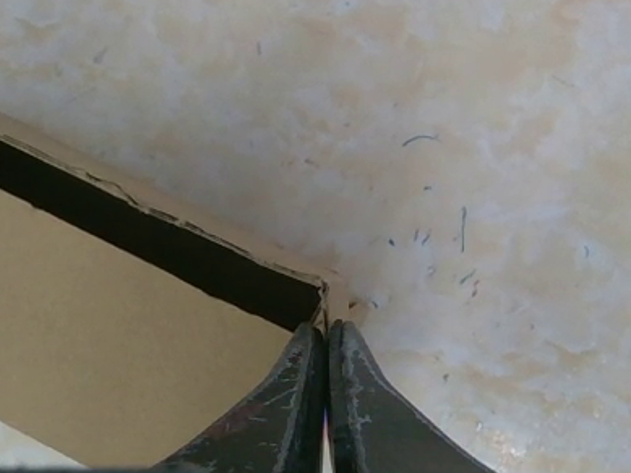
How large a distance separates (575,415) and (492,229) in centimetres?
10.6

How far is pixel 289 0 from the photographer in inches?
15.79

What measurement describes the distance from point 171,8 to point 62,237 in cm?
25.0

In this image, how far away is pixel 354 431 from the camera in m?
0.09

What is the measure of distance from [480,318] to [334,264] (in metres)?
0.08

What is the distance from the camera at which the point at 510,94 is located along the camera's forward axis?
0.38m

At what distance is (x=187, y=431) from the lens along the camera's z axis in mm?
186

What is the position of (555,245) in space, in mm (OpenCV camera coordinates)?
(129, 5, 369)

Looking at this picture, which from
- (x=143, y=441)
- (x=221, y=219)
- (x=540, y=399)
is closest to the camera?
(x=143, y=441)

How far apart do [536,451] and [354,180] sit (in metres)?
0.17

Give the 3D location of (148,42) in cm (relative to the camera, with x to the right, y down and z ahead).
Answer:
(-9.5, -11.1, 40.5)

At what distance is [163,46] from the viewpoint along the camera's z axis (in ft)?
1.32

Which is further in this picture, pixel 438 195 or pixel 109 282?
pixel 438 195

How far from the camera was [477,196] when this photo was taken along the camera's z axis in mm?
377

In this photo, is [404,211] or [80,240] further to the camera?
[404,211]

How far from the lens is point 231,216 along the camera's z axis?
386 mm

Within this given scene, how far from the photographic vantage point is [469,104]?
384mm

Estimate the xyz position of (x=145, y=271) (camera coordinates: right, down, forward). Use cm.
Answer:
(-4.5, 0.9, 19.0)

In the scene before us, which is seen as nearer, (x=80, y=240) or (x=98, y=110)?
(x=80, y=240)

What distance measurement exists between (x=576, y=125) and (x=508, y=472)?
0.619 feet

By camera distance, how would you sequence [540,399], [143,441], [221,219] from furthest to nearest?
[221,219], [540,399], [143,441]

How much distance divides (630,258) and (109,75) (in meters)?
0.30

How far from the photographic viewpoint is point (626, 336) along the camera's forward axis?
1.180 feet
